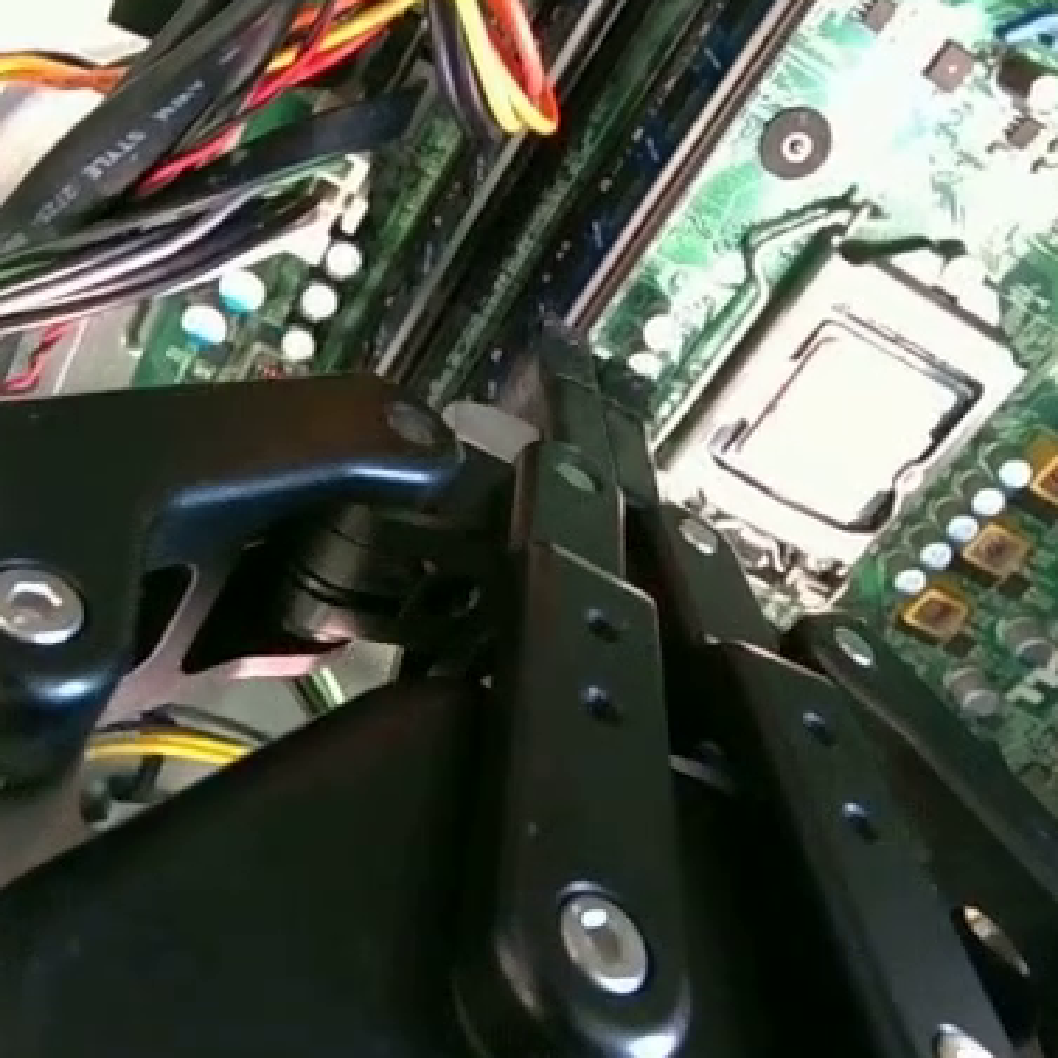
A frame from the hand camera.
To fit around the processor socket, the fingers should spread 54 mm.
